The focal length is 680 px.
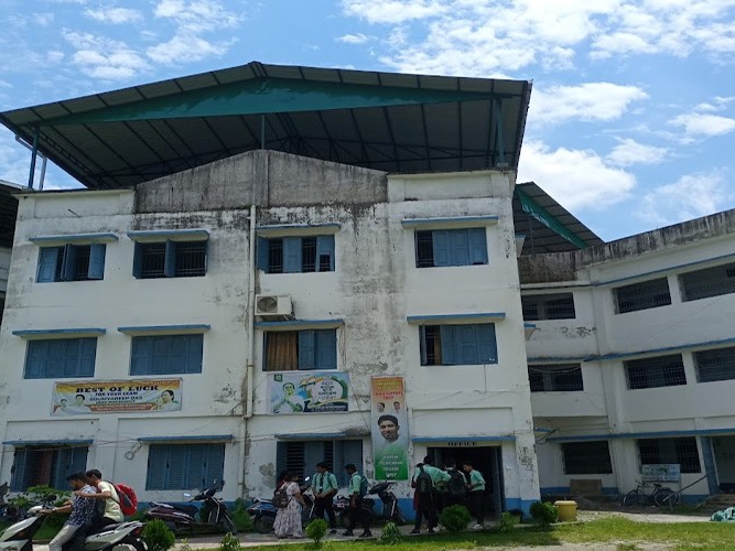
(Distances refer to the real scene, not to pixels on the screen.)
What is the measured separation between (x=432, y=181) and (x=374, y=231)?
197 centimetres

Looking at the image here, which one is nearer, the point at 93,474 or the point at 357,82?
the point at 93,474

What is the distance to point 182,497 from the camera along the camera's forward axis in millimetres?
15461

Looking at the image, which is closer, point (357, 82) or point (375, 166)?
point (357, 82)

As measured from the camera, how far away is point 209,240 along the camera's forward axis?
17.0 metres

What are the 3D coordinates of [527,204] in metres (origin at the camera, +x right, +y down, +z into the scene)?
(5.18, -2.31, 22.03)

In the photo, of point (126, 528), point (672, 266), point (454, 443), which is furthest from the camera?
point (672, 266)

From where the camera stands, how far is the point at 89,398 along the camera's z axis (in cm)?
1626

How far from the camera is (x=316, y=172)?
17256mm

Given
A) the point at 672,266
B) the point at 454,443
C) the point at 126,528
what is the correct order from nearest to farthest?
the point at 126,528
the point at 454,443
the point at 672,266

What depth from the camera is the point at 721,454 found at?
67.5 feet

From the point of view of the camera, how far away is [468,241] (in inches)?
652

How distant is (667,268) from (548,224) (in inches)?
190

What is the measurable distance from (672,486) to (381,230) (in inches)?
429

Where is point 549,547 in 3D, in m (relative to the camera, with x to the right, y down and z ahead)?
(2.84, 4.25, 10.62)

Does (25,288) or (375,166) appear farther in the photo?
(375,166)

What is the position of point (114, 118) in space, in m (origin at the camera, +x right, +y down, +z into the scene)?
(-6.68, -4.14, 18.19)

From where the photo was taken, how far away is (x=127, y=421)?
16091mm

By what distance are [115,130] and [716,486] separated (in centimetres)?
1919

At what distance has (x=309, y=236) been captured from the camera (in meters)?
17.0

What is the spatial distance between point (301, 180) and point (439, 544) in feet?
31.9

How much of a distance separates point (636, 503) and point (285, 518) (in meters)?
11.0

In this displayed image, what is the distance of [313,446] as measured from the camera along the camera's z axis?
51.5 feet
